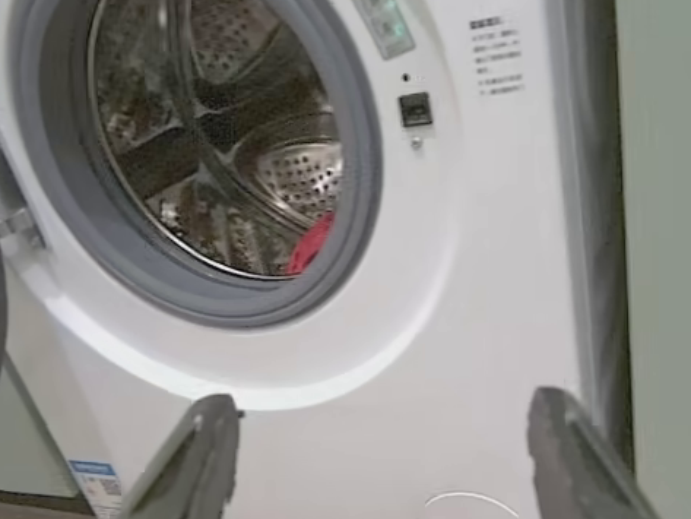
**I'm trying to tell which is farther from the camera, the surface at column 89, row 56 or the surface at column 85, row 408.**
The surface at column 85, row 408

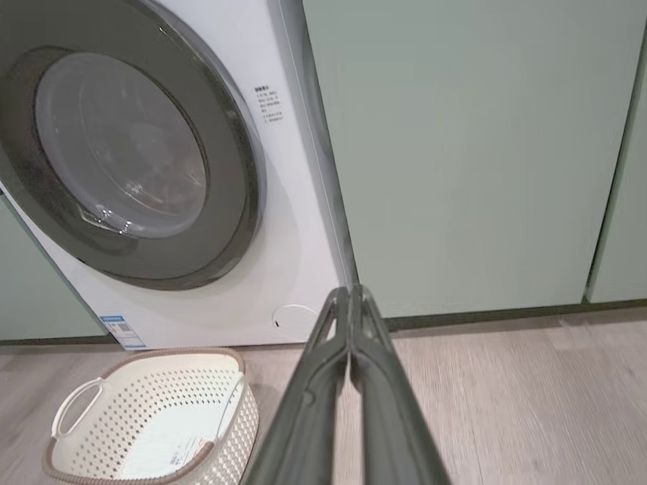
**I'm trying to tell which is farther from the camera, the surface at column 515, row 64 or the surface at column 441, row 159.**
The surface at column 441, row 159

